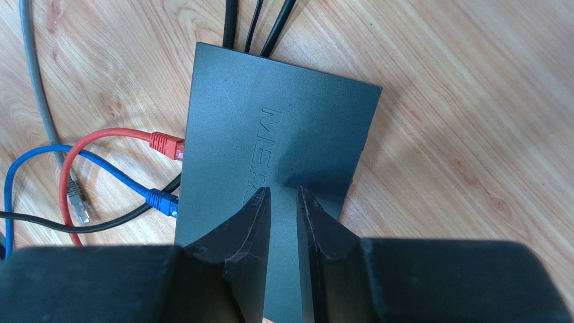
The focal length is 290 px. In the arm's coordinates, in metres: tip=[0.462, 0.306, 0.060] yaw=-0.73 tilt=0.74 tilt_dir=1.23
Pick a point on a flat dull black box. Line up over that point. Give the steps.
Flat dull black box: pixel (283, 114)
Where the gripper would land: (289, 187)
Gap right in the picture: about -0.002 m
Gap up in the picture: about 0.040 m
Picture right, in the arm's axes = (cos(yaw), sin(yaw)) = (cos(-0.73), sin(-0.73)) = (0.745, -0.667)
Picture up, in the arm's axes = (-sin(yaw), cos(yaw)) = (0.667, 0.745)
Move = gap right * picture right + gap up * picture up = -0.002 * (0.745, -0.667) + 0.040 * (0.667, 0.745) = (0.025, 0.031) m
Target = tip + move = (0.462, 0.306) + (0.025, 0.031) = (0.487, 0.337) m
Length of the move = sqrt(0.025^2 + 0.031^2) = 0.040 m
Lined up already (within 0.02 m)? 0.040 >= 0.02, so no
